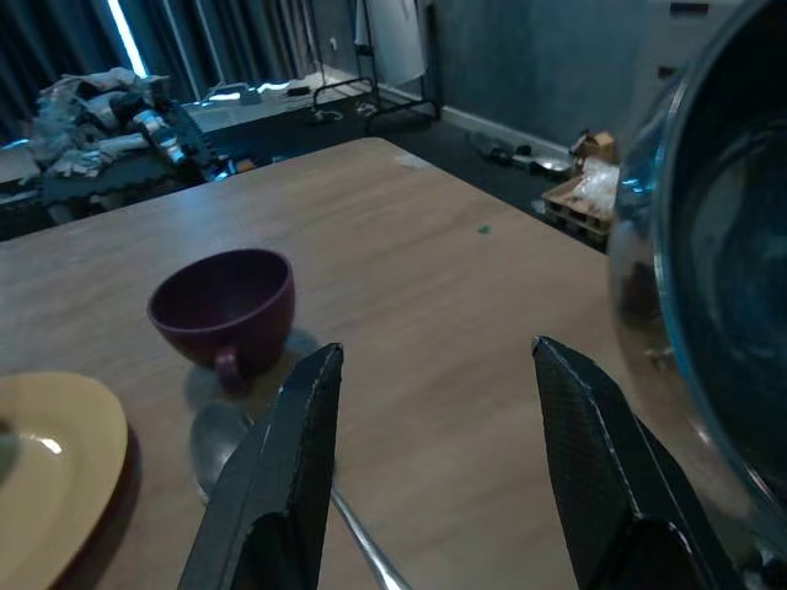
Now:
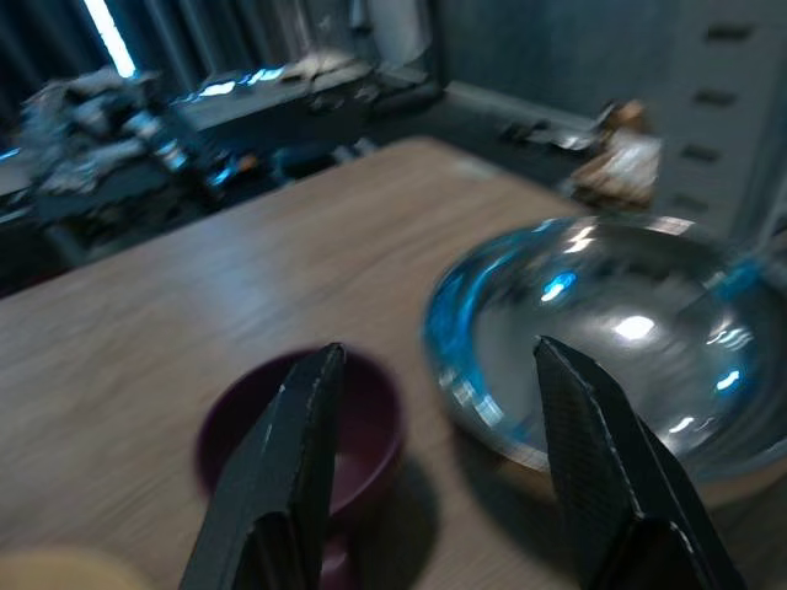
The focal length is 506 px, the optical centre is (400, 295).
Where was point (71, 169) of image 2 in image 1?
[78, 155]
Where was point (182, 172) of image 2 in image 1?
[181, 165]
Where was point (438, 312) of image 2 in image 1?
moved
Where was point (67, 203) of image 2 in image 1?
[70, 186]
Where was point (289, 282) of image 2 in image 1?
[246, 233]
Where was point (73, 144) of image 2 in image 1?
[81, 133]
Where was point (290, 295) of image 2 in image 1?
[245, 242]
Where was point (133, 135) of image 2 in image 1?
[138, 129]
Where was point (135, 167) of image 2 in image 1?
[138, 158]
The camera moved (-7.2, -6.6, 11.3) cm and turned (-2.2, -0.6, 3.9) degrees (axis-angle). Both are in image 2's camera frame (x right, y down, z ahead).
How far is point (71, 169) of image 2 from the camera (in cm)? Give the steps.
Same point in image 1: (78, 155)
Lens distortion: small
With the camera's turn undone = (78, 155) rotated by (2.2, 0.6, -3.9) degrees = (73, 157)
Disparity in y = 157 - 169 = -12 px
Pixels from centre = 157 - 295 = -138 px
Depth = (focal length * move down - pixels from centre * move ahead) / disparity = (506 * (-6.6) - (-138) * 11.3) / (-12) = (-3339.6 - (-1559.4)) / (-12) = -1780.2 / (-12) = 148.3 cm
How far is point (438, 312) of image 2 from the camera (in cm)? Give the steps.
Same point in image 1: it moved, so can't triangulate
Depth by eye ≈ 27.4 cm
